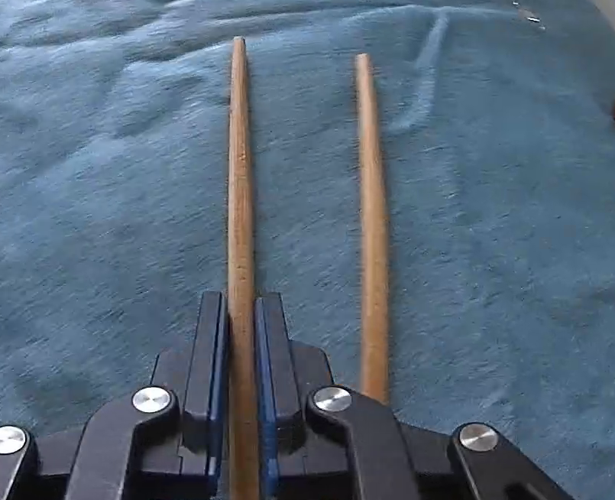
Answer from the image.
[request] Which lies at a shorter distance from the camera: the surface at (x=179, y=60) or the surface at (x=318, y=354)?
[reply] the surface at (x=318, y=354)
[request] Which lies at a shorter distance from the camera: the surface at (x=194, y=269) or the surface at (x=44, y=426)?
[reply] the surface at (x=44, y=426)
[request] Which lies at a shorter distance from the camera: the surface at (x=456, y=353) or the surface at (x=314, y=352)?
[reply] the surface at (x=314, y=352)
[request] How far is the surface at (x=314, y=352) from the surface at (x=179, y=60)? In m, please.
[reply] 0.123 m
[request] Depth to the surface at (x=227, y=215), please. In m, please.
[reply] 0.143 m
